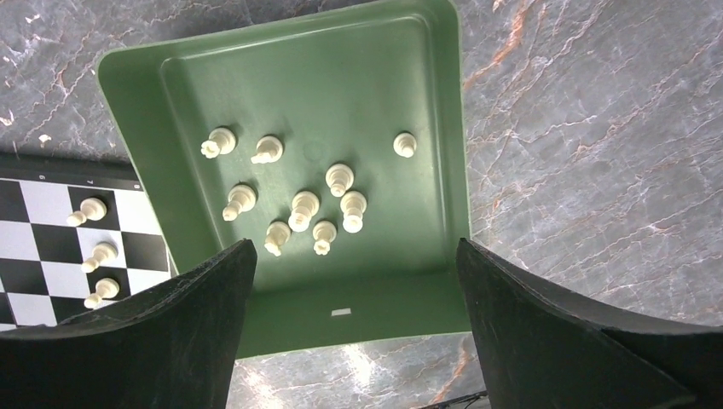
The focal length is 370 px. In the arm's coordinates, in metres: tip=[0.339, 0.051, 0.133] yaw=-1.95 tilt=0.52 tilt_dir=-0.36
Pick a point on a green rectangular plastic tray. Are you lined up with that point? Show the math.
Green rectangular plastic tray: pixel (384, 86)
Going straight down, the gripper lands at: (358, 170)
Error right in the image: about 0.018 m
Error up in the image: about 0.057 m
Image right, in the arm's axes = (cos(yaw), sin(yaw)) = (cos(-1.95), sin(-1.95)) = (-0.370, -0.929)
Image up, in the arm's axes = (-sin(yaw), cos(yaw)) = (0.929, -0.370)
Move = error right * image right + error up * image up = 0.018 * (-0.370, -0.929) + 0.057 * (0.929, -0.370) = (0.046, -0.038) m
Target = tip + move = (0.339, 0.051) + (0.046, -0.038) = (0.385, 0.013) m
Distance to move = sqrt(0.046^2 + (-0.038)^2) = 0.060 m
Lined up (within 0.02 m)? 0.060 >= 0.02, so no
